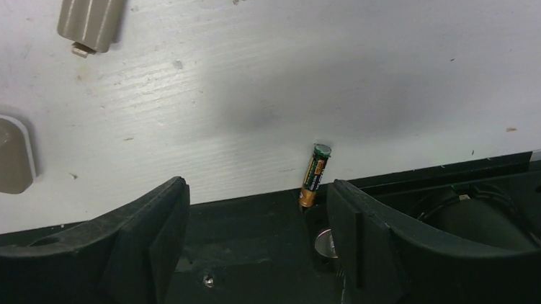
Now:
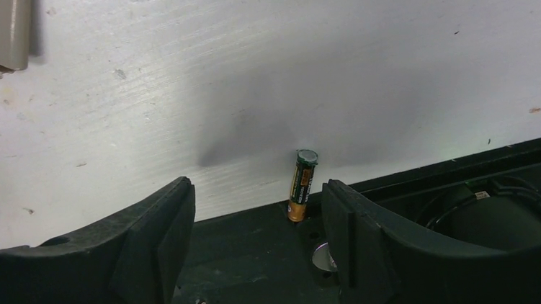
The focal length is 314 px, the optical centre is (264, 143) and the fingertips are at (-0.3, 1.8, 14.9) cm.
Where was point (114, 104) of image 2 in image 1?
[168, 89]
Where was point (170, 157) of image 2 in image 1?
[207, 139]
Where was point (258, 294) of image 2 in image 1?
[261, 275]
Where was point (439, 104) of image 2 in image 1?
[433, 117]
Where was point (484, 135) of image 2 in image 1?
[469, 147]
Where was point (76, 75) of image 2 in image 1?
[142, 61]
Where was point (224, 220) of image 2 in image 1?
[242, 201]
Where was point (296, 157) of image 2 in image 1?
[313, 149]
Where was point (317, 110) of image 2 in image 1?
[335, 111]
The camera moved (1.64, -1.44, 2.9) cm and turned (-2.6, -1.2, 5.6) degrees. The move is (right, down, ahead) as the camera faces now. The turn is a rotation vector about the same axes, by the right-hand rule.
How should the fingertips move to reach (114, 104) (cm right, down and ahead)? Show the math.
Match in image 1: (168, 89)
Lens distortion: small
With the camera's turn undone = (168, 89) rotated by (2.6, 1.2, -5.6) degrees = (169, 84)
Disparity in x = 169 - 114 = 55 px
Pixels from centre = 169 - 264 = -95 px
Depth = (focal length * move right - pixels from centre * move ahead) / disparity = (314 * 1.64 - (-95) * 2.9) / 55 = (514.96 - (-275.5)) / 55 = 790.46 / 55 = 14.4 cm
Right of the camera = (x - centre x) * depth / focal length = (114 - 264) * 14.4 / 314 = -6.9 cm
Down from the camera = (y - centre y) * depth / focal length = (104 - 143) * 14.4 / 314 = -1.8 cm
Offset = (right, down, depth) - fingertips = (-6.9, -1.8, 14.4) - (-0.3, 1.8, 14.9) = (-6.6, -3.6, -0.5) cm
If I closed now, would that point be between the fingertips? no
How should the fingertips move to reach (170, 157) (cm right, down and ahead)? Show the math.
Match in image 1: (207, 139)
Lens distortion: small
With the camera's turn undone = (207, 139) rotated by (2.6, 1.2, -5.6) degrees = (213, 130)
Disparity in x = 213 - 170 = 43 px
Pixels from centre = 213 - 264 = -51 px
Depth = (focal length * move right - pixels from centre * move ahead) / disparity = (314 * 1.64 - (-51) * 2.9) / 43 = (514.96 - (-147.9)) / 43 = 662.86 / 43 = 15.4 cm
Right of the camera = (x - centre x) * depth / focal length = (170 - 264) * 15.4 / 314 = -4.6 cm
Down from the camera = (y - centre y) * depth / focal length = (157 - 143) * 15.4 / 314 = 0.7 cm
Offset = (right, down, depth) - fingertips = (-4.6, 0.7, 15.4) - (-0.3, 1.8, 14.9) = (-4.3, -1.1, 0.5) cm
If I closed now, would that point be between the fingertips? maybe
